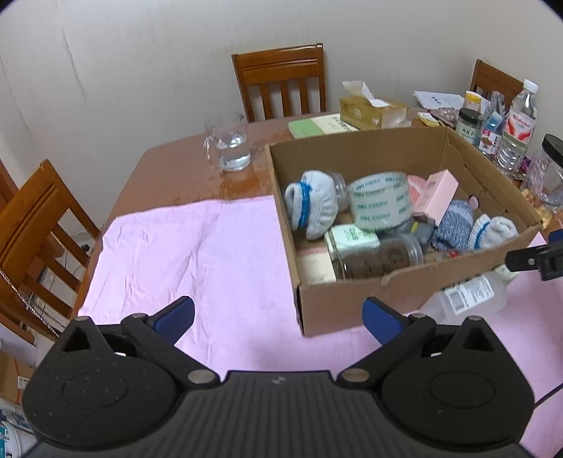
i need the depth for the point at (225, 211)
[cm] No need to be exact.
40 centimeters
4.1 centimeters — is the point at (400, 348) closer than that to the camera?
No
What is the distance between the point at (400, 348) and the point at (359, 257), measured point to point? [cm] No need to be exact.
21 centimeters
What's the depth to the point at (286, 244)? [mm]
205 millimeters
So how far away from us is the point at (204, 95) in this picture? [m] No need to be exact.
1.02 meters
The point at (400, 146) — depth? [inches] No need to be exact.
13 inches
